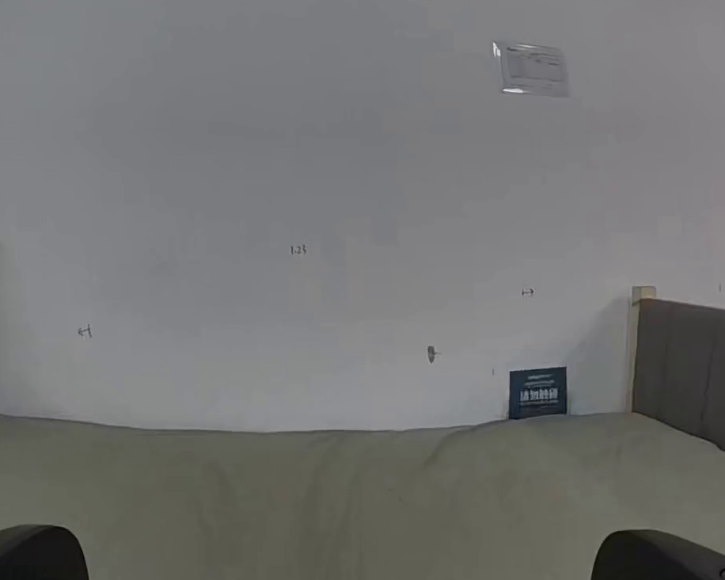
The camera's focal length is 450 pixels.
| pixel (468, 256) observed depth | 1161 mm |
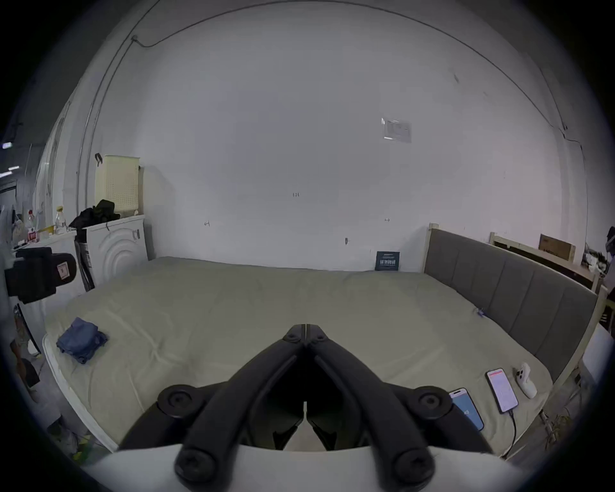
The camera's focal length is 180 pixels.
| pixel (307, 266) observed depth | 1216 mm |
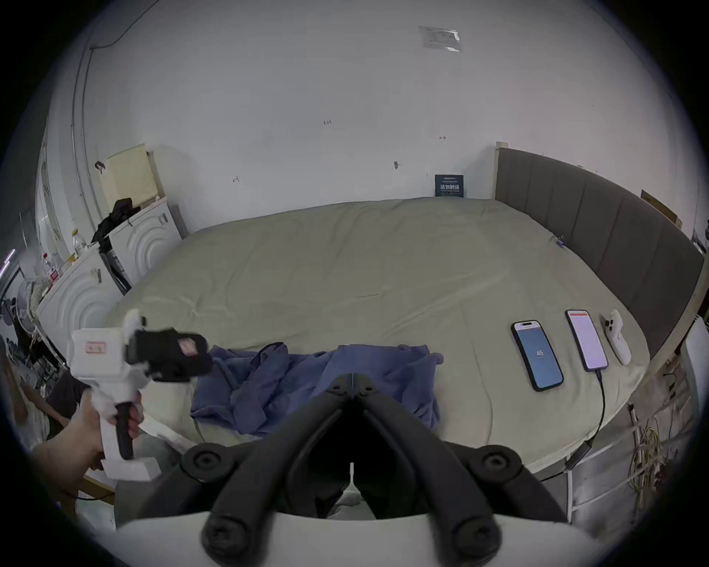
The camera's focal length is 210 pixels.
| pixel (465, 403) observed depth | 253 mm |
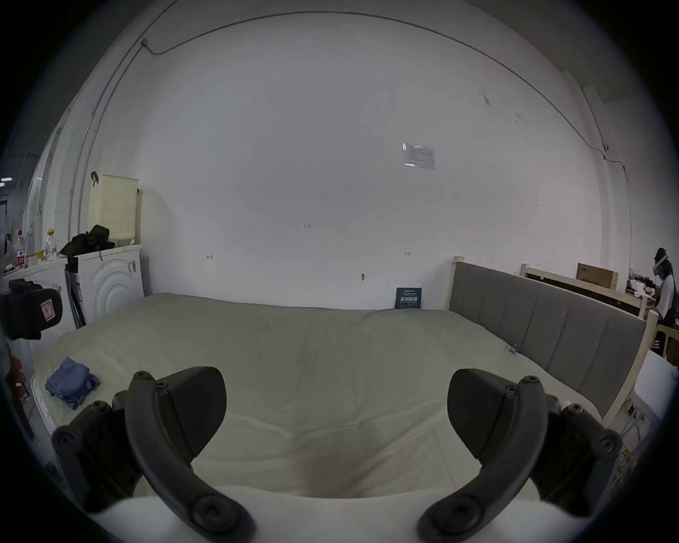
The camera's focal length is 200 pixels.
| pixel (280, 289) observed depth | 1168 mm |
